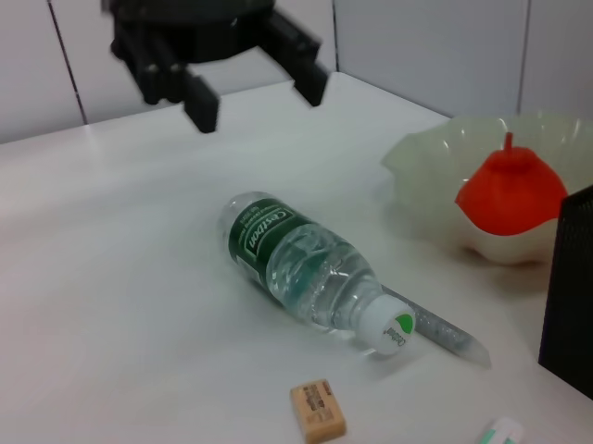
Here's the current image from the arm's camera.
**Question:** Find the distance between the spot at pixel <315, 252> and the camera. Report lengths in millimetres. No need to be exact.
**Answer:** about 359 millimetres

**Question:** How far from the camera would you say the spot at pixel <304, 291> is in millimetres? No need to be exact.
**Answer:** about 353 millimetres

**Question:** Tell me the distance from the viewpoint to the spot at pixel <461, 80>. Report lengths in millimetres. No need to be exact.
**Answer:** about 648 millimetres

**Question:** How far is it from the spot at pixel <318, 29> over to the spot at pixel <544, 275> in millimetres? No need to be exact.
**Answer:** about 603 millimetres

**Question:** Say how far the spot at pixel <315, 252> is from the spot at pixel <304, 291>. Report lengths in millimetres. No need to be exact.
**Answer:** about 26 millimetres

